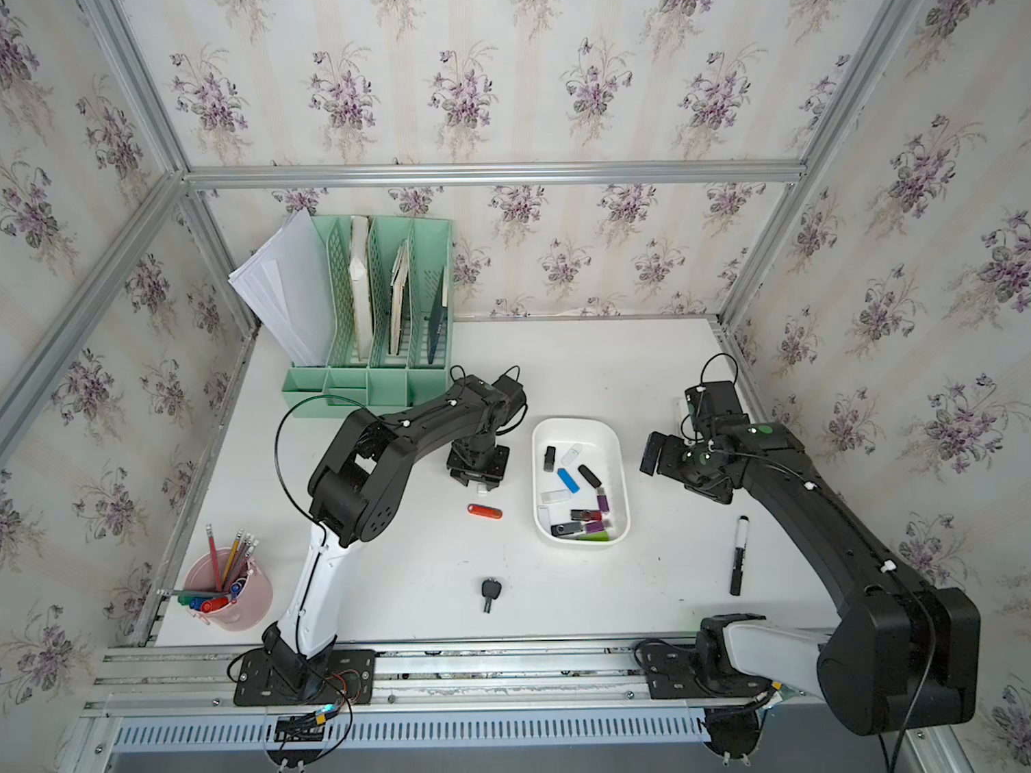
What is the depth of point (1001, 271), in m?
0.65
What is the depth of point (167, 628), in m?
0.80
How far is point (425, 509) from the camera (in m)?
0.93
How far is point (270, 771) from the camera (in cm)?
68.1
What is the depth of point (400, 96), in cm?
88.8
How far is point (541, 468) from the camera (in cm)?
97.0
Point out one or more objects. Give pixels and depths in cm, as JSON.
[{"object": "black car key", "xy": [490, 589], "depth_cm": 80.3}, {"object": "beige notebook in organizer", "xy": [398, 309], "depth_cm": 104.3}, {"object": "white book in organizer", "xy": [359, 269], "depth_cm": 94.0}, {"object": "white paper stack", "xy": [286, 281], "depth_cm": 96.5}, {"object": "pink pen cup", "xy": [202, 580], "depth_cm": 76.7}]
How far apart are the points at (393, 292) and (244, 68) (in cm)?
44.8
